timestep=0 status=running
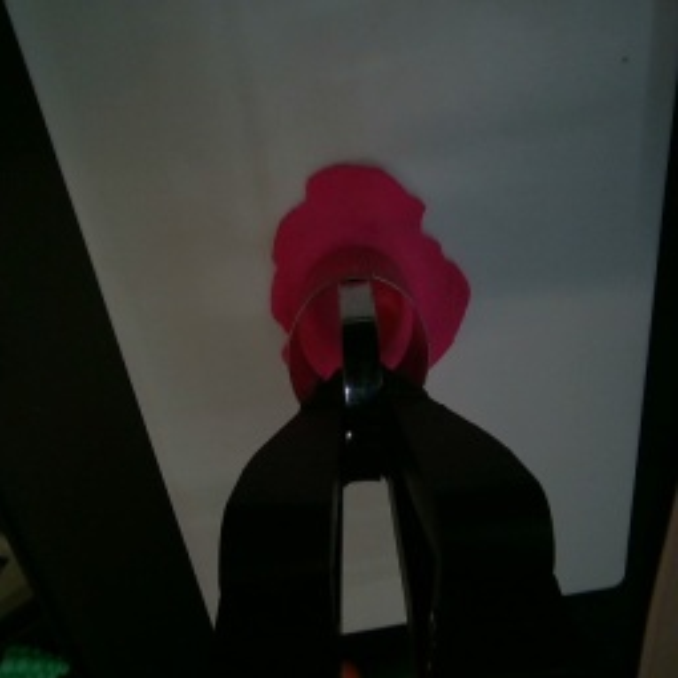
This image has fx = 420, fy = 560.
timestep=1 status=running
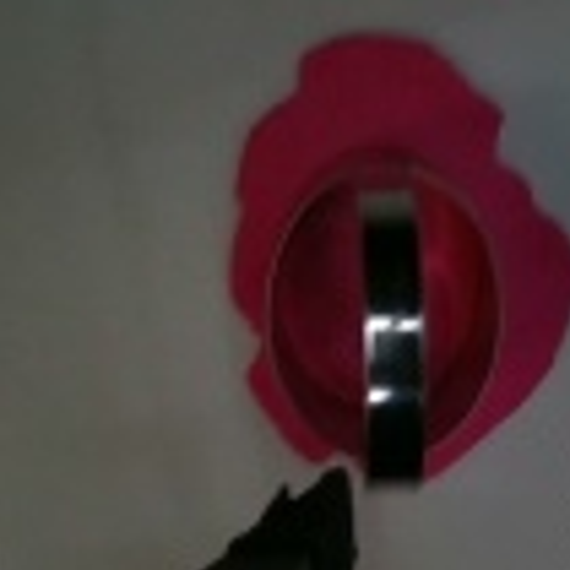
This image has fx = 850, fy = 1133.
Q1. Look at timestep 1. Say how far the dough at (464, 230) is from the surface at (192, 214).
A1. Close to 7.9 cm.

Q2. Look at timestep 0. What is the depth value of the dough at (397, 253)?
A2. It's about 20.6 cm away.

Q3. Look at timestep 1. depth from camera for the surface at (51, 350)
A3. Maybe 26.1 cm.

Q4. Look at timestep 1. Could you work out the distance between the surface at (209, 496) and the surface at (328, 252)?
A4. The distance is about 6.8 cm.

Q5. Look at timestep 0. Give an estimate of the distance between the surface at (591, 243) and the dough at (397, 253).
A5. Around 9.8 cm, point to point.

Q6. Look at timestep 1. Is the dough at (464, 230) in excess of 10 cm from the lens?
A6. yes

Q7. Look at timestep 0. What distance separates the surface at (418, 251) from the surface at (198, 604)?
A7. Around 22.5 cm.

